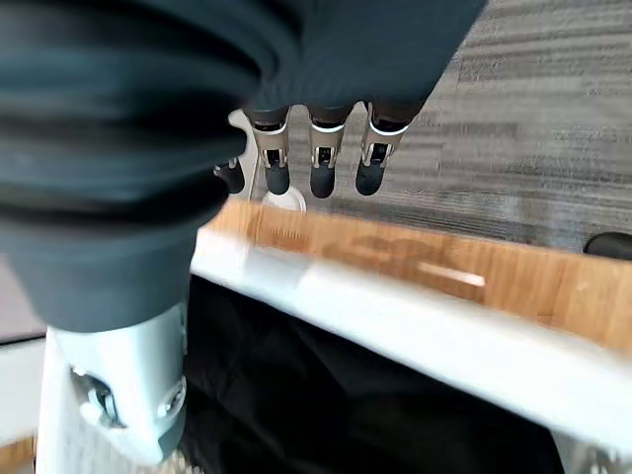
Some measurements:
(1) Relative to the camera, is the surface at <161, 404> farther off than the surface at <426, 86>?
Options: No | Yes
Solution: No
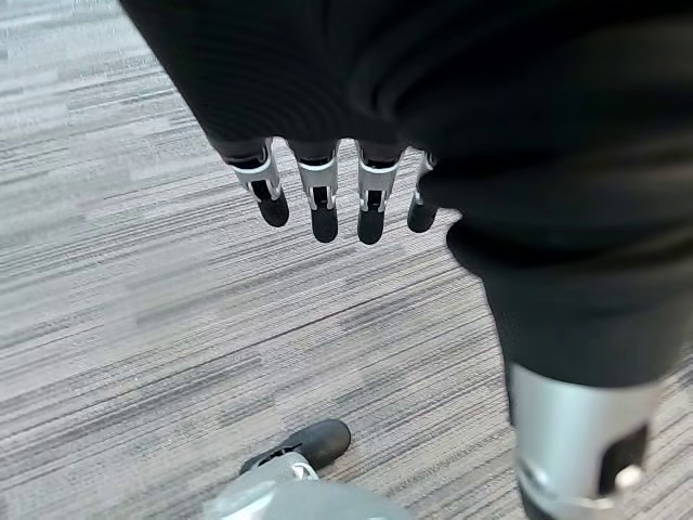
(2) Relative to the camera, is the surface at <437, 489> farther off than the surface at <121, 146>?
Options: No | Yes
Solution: No
